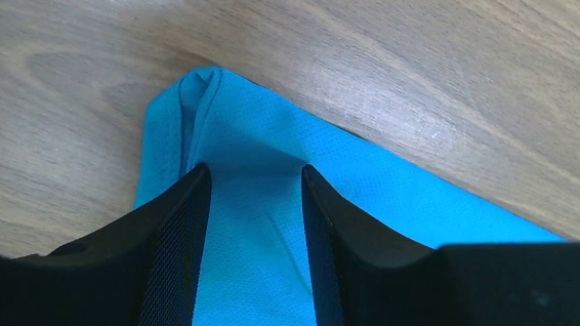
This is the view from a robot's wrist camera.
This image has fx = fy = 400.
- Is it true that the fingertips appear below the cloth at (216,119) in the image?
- Yes.
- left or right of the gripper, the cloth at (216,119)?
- Going by the photo, left.
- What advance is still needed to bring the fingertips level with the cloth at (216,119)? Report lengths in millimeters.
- Around 13 millimeters forward.
